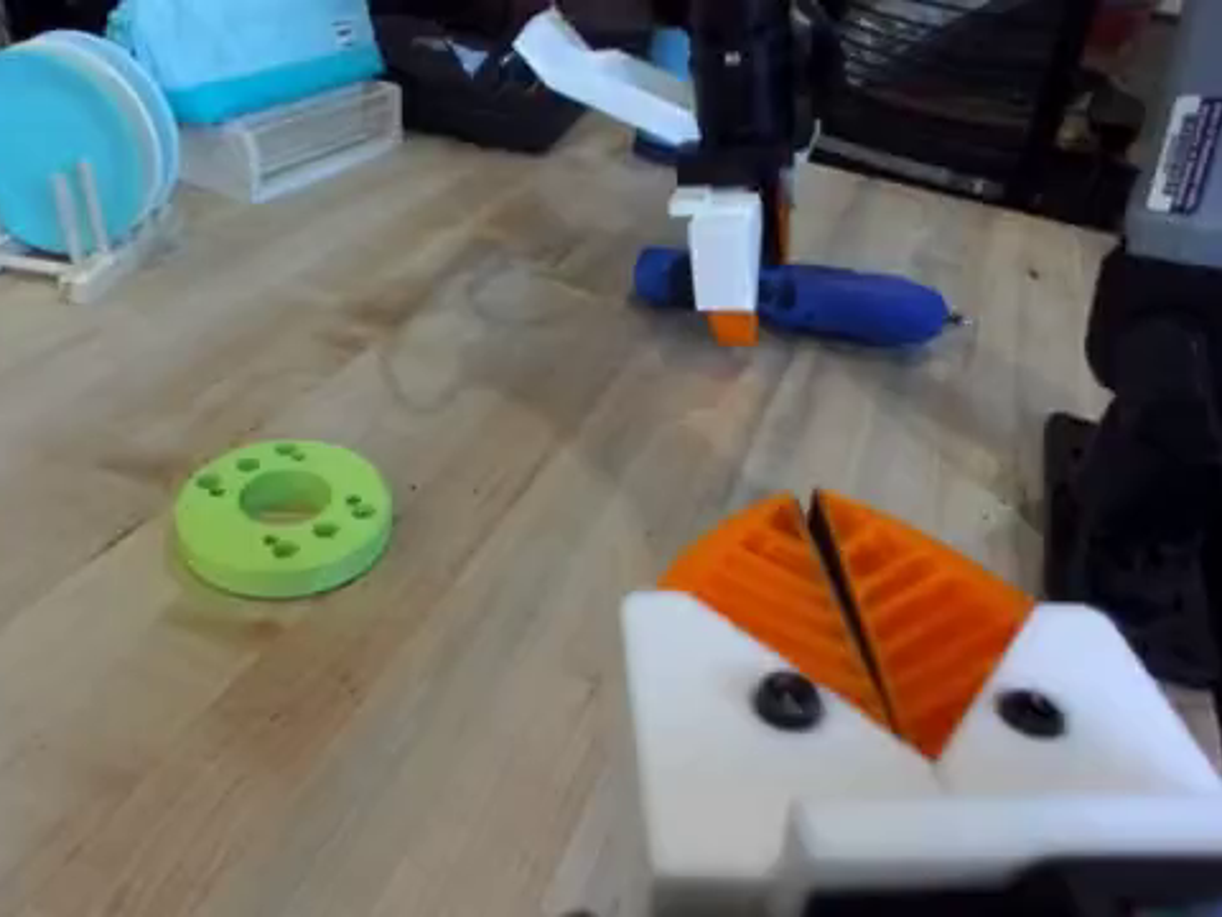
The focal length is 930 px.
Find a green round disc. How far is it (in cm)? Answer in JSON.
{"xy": [281, 513], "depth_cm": 41.1}
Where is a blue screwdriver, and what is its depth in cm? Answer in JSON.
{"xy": [877, 309], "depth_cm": 59.9}
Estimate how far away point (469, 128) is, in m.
0.84
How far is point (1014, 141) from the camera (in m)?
1.56
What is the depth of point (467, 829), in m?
0.30
